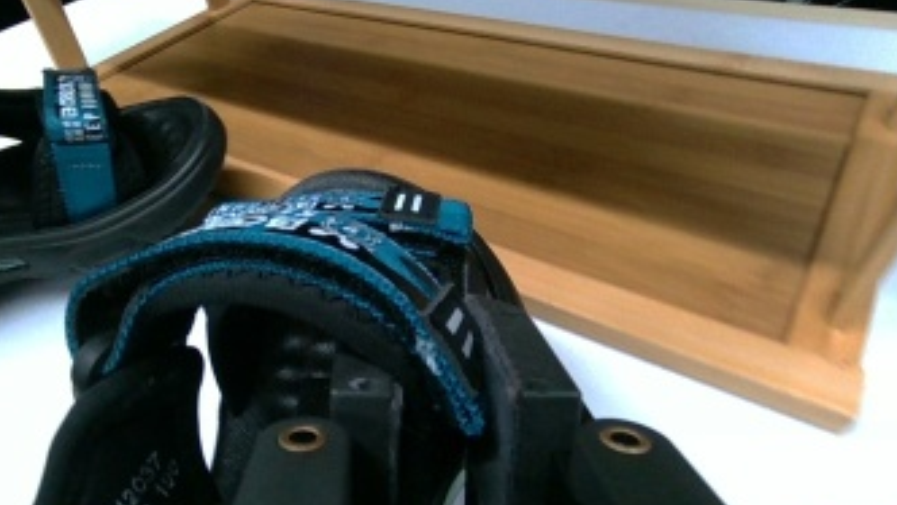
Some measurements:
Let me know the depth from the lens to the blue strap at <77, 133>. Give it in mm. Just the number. 216
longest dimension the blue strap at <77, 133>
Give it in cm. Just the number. 5.7
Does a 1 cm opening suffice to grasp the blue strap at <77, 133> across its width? Nope.
